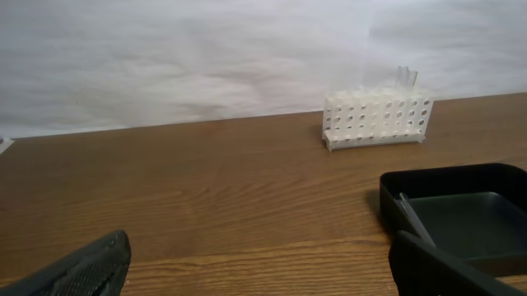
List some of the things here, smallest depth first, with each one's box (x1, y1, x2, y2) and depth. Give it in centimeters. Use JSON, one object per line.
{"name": "black tray", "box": [380, 164, 527, 276], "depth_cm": 32.7}
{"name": "white test tube rack", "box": [322, 67, 433, 150], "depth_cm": 45.9}

